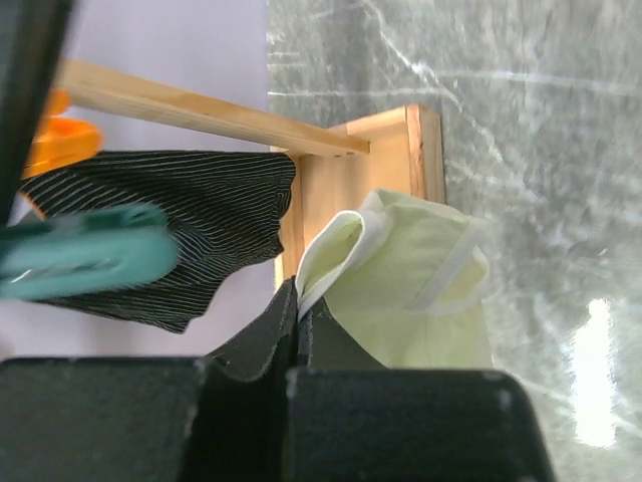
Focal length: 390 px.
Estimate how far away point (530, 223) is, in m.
0.395
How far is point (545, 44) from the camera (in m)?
0.382
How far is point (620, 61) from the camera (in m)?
0.344
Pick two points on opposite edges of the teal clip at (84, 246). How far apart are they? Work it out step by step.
True span: about 2.2 cm
Endpoints: (80, 213), (91, 292)
Span in the image = sqrt((91 - 80)^2 + (292 - 213)^2) = 80 px
